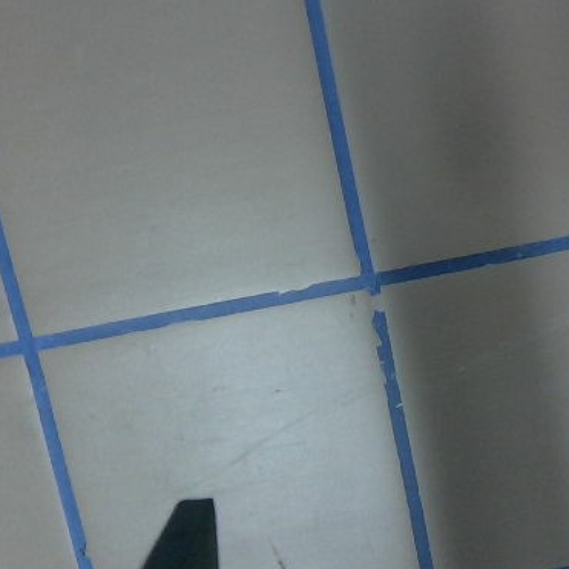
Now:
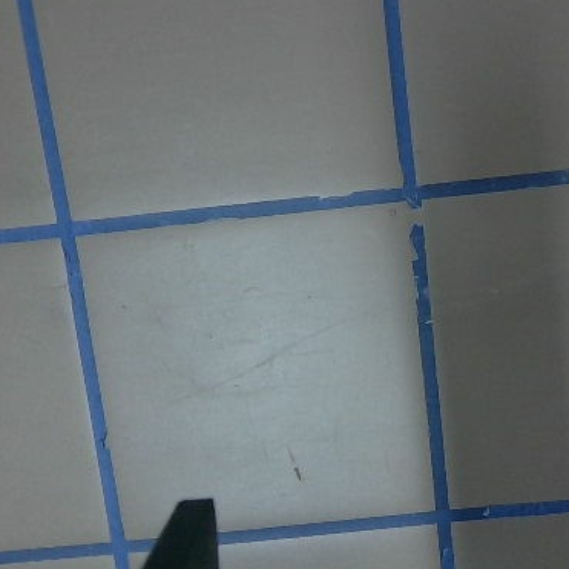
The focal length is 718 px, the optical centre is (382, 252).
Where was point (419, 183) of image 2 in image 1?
[376, 270]
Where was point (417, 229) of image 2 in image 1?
[379, 315]
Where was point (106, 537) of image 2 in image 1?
out of view
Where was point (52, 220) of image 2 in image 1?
[14, 337]
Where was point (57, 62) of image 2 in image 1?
[6, 182]
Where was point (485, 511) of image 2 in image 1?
out of view
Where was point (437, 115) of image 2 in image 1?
[388, 203]
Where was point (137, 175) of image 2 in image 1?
[95, 286]
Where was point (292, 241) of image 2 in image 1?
[255, 338]
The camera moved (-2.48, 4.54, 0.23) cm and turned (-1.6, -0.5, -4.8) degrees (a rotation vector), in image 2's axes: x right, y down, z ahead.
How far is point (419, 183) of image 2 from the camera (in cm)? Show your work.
Same point in image 1: (376, 270)
Lens distortion: small
Corrected for the turn = (376, 270) rotated by (1.6, 0.5, 4.8) degrees = (382, 250)
Shift in y = 250 − 183 = 67 px
Pixels from centre = 250 − 252 = -2 px
Depth = (focal length × move down − pixels from centre × move ahead) ÷ shift = (718 × 4.54 − (-2) × 0.23) ÷ 67 = (3259.72 − (-0.46)) ÷ 67 = 3260.18 ÷ 67 = 48.7 cm
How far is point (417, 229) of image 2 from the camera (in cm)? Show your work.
Same point in image 1: (379, 315)
Lens distortion: small
Corrected for the turn = (379, 315) rotated by (1.6, 0.5, 4.8) degrees = (381, 295)
Shift in y = 295 − 229 = 66 px
Pixels from centre = 295 − 252 = 43 px
Depth = (focal length × move down − pixels from centre × move ahead) ÷ shift = (718 × 4.54 − 43 × 0.23) ÷ 66 = (3259.72 − 9.89) ÷ 66 = 3249.83 ÷ 66 = 49.2 cm
